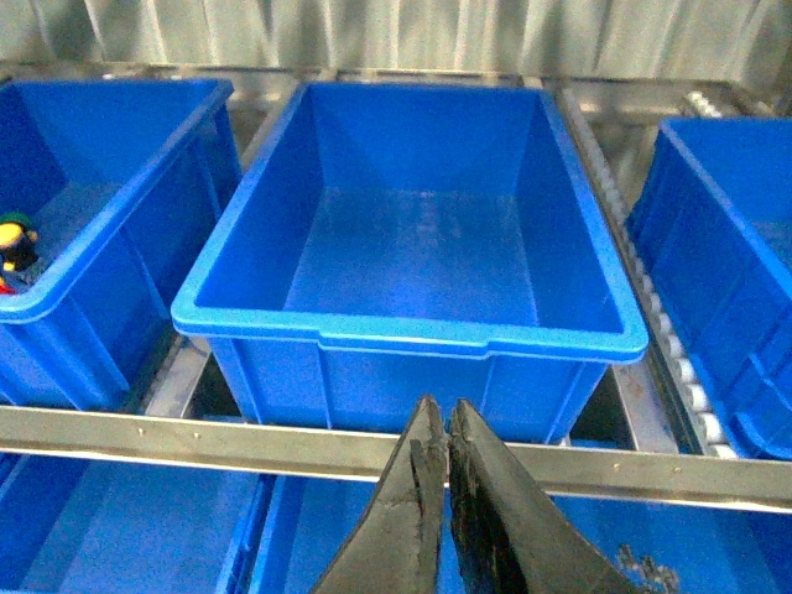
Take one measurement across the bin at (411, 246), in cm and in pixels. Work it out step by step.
True size ≈ 35.1 cm
Edge pixels: (207, 244), (622, 271)
Size in pixels = √((622 - 207)² + (271 - 244)²) = 416 px
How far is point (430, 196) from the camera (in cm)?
81.2
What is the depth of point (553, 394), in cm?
40.0
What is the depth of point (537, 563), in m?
0.06
